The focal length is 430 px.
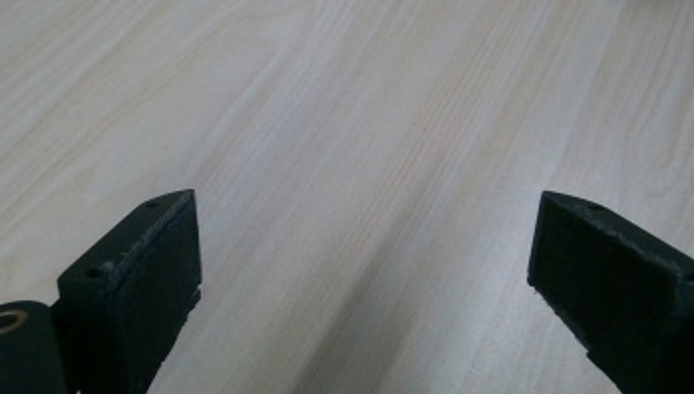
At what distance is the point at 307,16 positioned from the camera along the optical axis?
0.19 m

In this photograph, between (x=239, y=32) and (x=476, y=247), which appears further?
(x=239, y=32)

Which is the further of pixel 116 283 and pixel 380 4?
pixel 380 4

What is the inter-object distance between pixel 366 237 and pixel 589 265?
8.5 cm

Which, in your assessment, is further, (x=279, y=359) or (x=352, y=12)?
(x=352, y=12)

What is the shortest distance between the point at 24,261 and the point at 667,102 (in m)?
0.26

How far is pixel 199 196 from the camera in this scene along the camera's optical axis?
15.7 cm

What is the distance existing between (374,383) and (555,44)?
0.537 feet

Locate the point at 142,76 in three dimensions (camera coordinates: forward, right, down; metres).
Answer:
(0.173, -0.085, -0.050)

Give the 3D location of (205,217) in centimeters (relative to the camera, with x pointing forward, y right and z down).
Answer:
(15.4, -5.1, 0.8)

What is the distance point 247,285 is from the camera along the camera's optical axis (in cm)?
14.7

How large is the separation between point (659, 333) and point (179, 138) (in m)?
0.15

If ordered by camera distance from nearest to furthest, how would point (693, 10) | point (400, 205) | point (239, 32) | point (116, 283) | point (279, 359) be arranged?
point (116, 283)
point (279, 359)
point (400, 205)
point (239, 32)
point (693, 10)

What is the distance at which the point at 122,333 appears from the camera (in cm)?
6.4

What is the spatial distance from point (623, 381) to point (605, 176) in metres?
0.12

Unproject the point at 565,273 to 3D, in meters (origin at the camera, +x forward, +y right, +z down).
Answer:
(0.087, 0.043, 0.015)

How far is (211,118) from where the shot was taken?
16.8 cm

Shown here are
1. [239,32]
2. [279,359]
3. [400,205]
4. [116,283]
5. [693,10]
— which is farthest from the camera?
[693,10]

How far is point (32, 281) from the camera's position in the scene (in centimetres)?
14.1

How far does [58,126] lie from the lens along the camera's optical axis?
162mm

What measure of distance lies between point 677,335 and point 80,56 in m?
0.21

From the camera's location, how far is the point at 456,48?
0.19 meters

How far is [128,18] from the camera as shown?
7.17 inches
